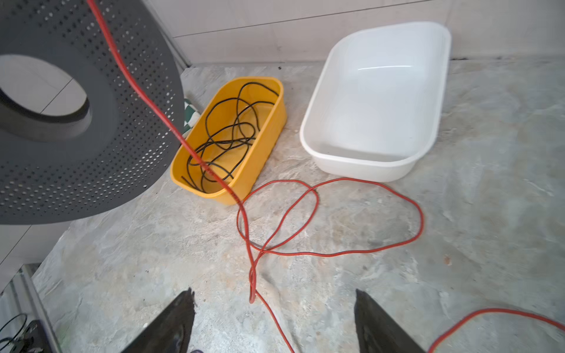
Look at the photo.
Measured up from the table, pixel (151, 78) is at 8.8 inches.
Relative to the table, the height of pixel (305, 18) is 2.7 inches.
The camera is 11.4 inches above the table.
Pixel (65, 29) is 10.7 inches above the table.
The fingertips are 7.4 inches off the table.
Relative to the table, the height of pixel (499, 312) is 0.0 inches.
